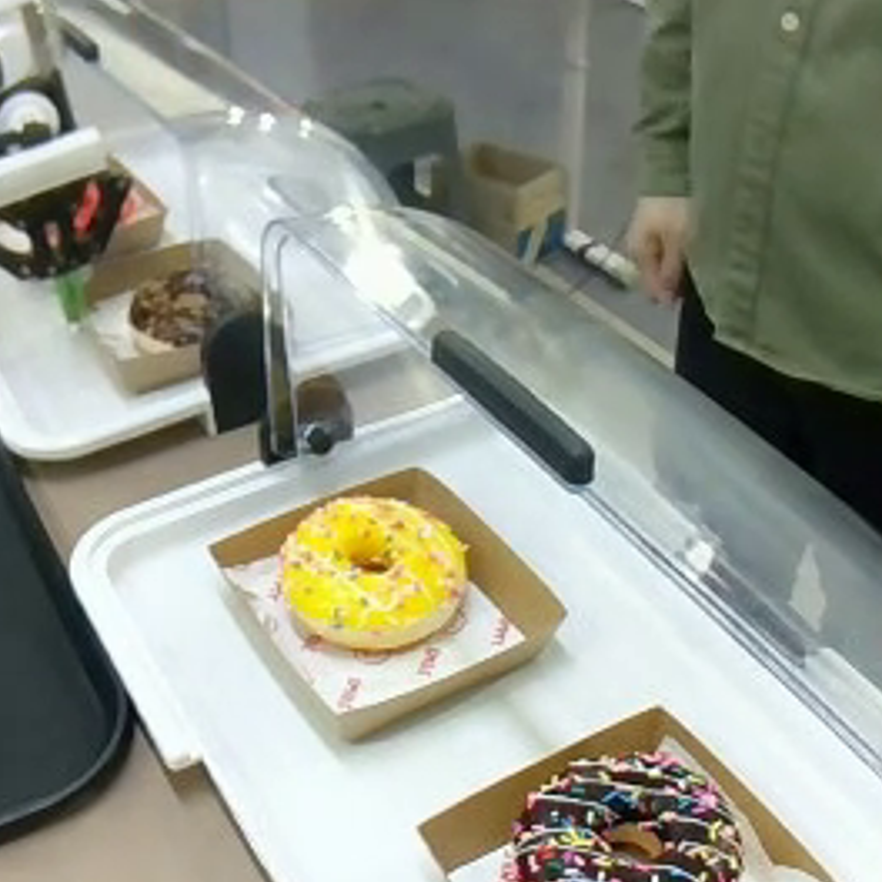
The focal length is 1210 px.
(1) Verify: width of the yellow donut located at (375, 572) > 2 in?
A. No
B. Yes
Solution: B.
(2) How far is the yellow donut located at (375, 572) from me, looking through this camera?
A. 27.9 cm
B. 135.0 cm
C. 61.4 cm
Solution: C.
